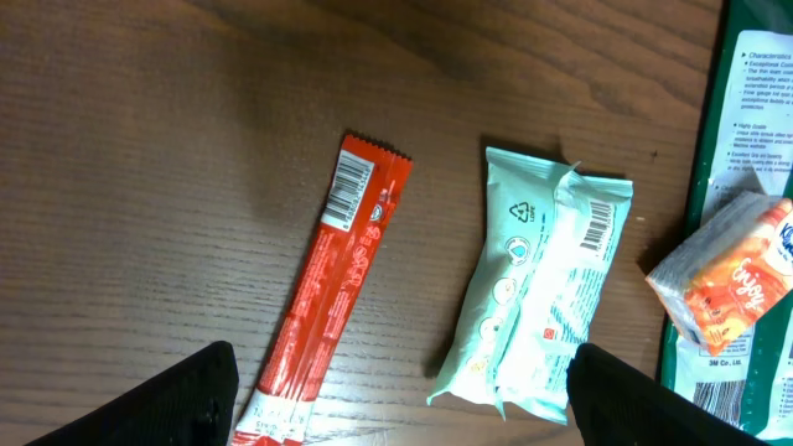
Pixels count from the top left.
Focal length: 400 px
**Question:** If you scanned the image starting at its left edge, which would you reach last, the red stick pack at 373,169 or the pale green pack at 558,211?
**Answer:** the pale green pack

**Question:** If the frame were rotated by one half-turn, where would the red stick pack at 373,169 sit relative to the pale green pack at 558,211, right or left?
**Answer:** right

